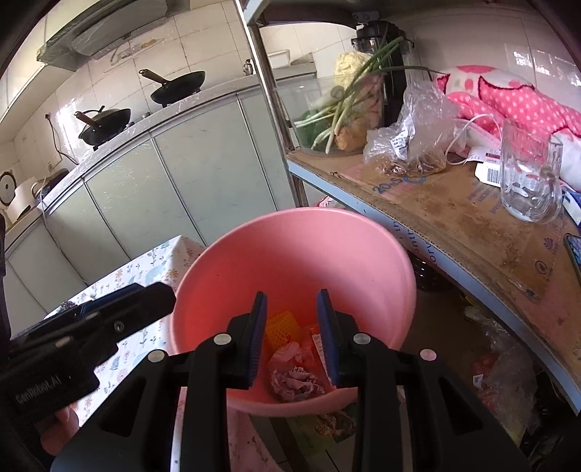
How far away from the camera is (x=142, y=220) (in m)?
0.87

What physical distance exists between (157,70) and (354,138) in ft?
4.71

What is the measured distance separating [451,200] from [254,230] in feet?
0.79

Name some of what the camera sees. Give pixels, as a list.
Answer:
- glass [530, 178]

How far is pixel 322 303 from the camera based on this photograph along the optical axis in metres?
0.11

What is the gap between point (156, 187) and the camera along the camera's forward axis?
2.735 feet

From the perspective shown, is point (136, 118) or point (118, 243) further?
point (136, 118)

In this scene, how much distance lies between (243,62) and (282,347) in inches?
62.71

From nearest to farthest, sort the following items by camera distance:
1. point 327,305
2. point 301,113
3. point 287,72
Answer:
point 327,305 < point 301,113 < point 287,72

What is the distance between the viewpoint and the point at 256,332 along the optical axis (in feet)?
0.29

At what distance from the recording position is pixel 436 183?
233 mm

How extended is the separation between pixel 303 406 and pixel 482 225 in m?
0.22

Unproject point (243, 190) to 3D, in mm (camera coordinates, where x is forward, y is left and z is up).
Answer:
(1004, 217, 231)

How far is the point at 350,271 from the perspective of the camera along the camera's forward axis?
27.8cm

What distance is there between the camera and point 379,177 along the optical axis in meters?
0.29

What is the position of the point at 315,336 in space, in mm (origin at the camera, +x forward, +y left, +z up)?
(350, -42, -162)

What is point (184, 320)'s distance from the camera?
0.19 metres

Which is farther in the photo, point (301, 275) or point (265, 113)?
point (265, 113)
